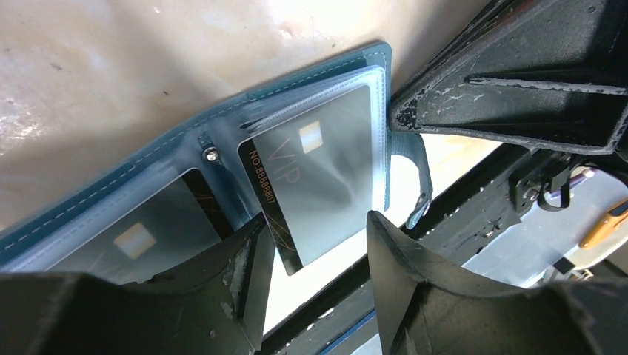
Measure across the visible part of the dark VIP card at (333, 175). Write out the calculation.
Actual size ≈ 5.7 cm
Edge pixels: (262, 207), (372, 159)
Size in the image = √((372 - 262)² + (207 - 159)²) = 120 px
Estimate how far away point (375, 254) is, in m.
0.117
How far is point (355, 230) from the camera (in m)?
0.186
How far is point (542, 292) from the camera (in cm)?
3.5
